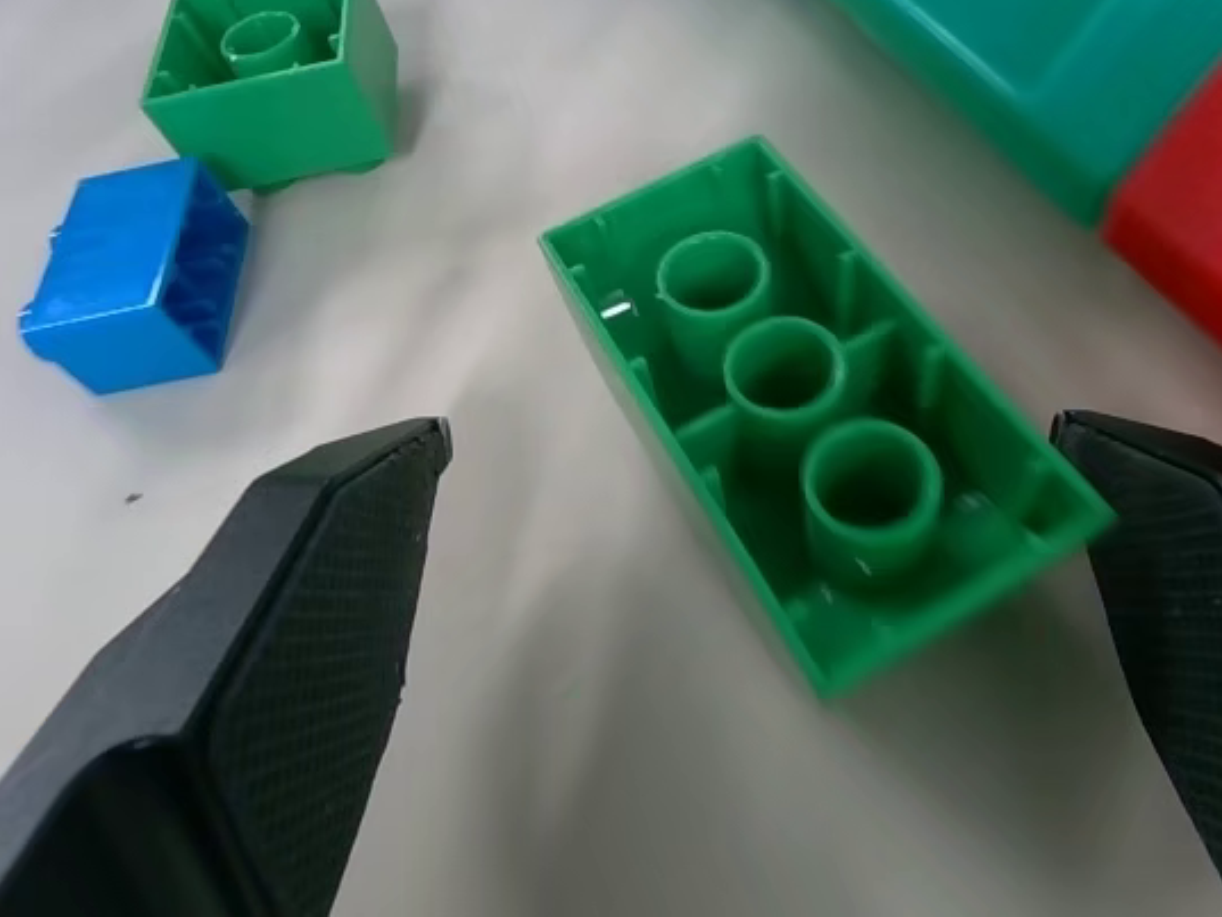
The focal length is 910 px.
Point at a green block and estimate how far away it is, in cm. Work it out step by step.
Pixel: (879, 494)
Endpoints: (679, 481), (923, 314)
Apparent size = √((923 − 679)² + (481 − 314)²) = 296 px
Physical size ≈ 2.9 cm
Distance from the camera = focal length × physical size ÷ apparent size = 910 × 2.9 ÷ 296 = 8.9 cm
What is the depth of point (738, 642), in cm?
10.1
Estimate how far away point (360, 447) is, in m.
0.086
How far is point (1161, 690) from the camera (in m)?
0.078
